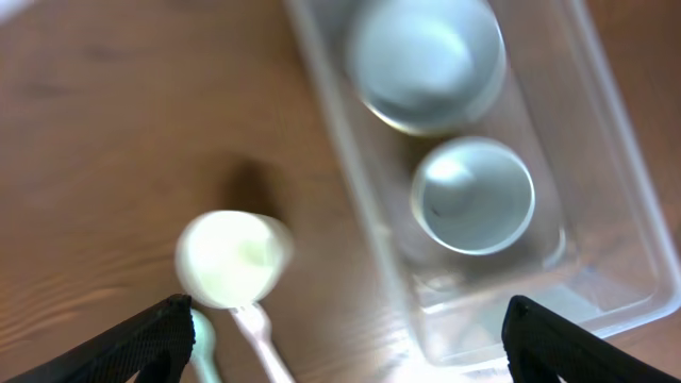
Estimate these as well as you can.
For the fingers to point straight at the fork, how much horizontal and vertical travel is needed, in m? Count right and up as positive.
[-0.098, -0.202]
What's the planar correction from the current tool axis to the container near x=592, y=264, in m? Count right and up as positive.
[+0.239, -0.134]
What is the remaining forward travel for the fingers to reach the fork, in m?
0.198
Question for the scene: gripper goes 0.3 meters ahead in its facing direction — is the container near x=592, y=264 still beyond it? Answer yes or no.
No.
